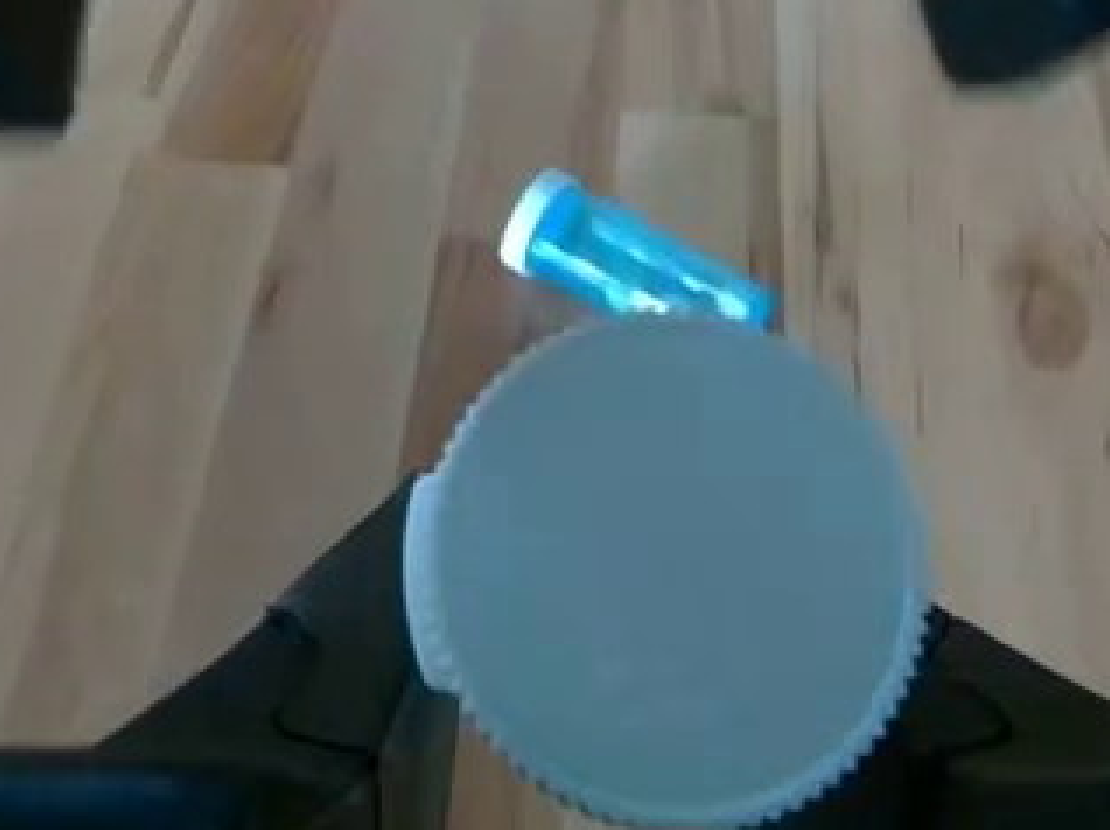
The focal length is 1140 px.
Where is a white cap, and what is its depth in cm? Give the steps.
Location: (663, 565)
Opposite edges: (488, 390), (863, 752)
Size in pixels = √((863 - 488)² + (752 - 390)²) = 521 px
Real size ≈ 2.7 cm
Depth = focal length · real size / size in pixels = 1140 · 2.7 / 521 = 5.9 cm
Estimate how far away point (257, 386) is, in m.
0.273
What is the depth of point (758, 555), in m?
0.061
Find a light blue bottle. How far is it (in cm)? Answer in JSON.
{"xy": [586, 246], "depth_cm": 27.2}
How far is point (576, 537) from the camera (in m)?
0.061
